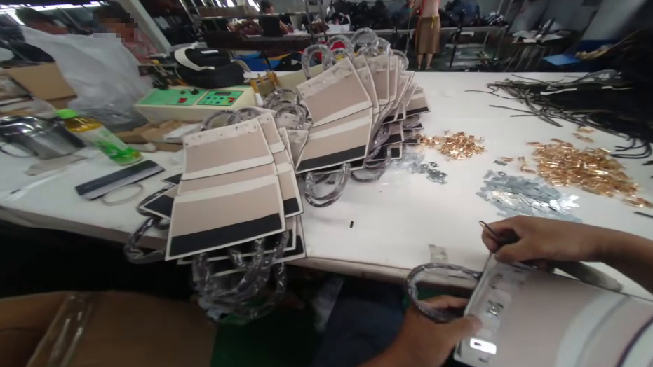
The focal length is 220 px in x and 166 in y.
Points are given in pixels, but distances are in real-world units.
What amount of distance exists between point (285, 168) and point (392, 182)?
0.852 ft

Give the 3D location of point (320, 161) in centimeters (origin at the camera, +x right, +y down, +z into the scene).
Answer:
(-0.8, -6.8, 50.6)

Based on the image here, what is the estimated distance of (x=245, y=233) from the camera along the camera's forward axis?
476 millimetres

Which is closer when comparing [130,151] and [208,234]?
[208,234]

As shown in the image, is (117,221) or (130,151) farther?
(130,151)

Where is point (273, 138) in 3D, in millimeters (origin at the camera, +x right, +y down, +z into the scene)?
(-118, -145, 555)

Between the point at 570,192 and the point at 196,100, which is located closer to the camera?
the point at 570,192

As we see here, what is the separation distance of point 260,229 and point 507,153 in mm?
696

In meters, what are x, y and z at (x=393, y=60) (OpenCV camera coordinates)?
(0.178, -0.433, 0.544)

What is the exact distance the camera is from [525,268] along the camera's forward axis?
0.815ft

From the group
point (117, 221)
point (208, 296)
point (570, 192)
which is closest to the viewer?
point (208, 296)

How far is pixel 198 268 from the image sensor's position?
1.323 ft

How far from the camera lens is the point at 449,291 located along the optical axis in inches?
13.17

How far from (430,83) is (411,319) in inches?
56.57

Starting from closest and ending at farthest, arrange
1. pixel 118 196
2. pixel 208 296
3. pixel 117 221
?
1. pixel 208 296
2. pixel 117 221
3. pixel 118 196

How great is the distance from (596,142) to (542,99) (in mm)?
450

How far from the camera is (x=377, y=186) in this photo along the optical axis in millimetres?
537

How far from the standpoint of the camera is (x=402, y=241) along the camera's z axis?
401mm

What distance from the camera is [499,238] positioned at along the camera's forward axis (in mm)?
275

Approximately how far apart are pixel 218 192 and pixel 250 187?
2.32 inches

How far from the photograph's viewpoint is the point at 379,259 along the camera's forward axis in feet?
1.264

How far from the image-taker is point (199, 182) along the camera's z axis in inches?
20.24

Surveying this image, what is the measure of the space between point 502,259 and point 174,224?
52.4 centimetres
